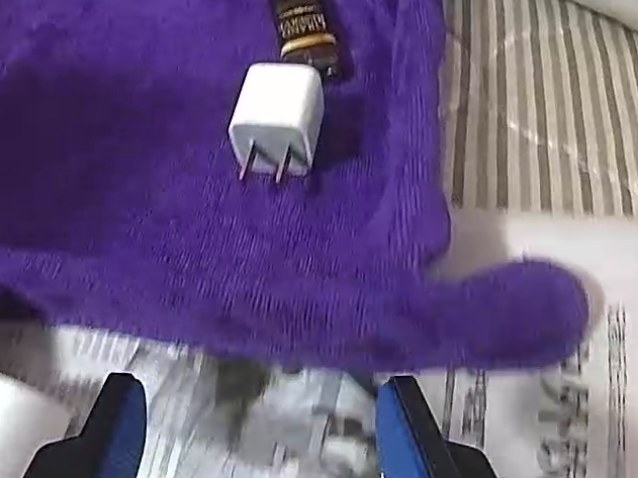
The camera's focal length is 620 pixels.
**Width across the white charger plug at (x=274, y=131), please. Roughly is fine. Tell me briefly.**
My estimate is 0.03 meters.

